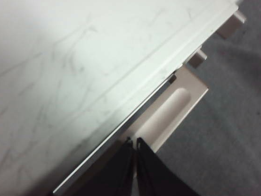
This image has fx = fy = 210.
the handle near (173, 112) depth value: 5.5 inches
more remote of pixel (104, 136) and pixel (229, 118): pixel (229, 118)
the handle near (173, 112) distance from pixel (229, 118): 10.8 inches
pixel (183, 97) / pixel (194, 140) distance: 8.7 inches
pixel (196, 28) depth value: 6.1 inches
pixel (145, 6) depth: 6.0 inches
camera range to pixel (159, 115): 5.3 inches
